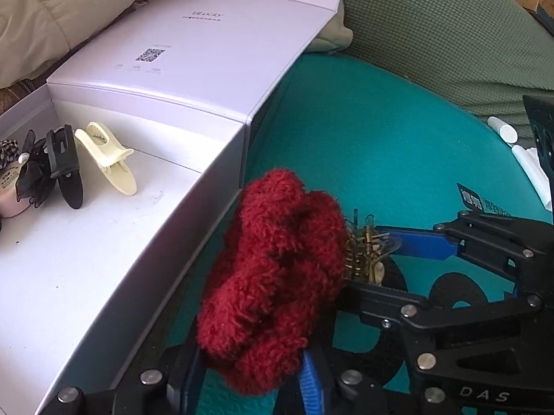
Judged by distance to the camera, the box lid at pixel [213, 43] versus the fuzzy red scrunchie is farther.
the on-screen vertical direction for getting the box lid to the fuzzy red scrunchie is down
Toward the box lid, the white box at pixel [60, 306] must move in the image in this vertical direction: up.
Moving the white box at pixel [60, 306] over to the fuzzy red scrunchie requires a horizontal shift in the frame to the right.
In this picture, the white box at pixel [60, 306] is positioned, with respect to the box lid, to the left.
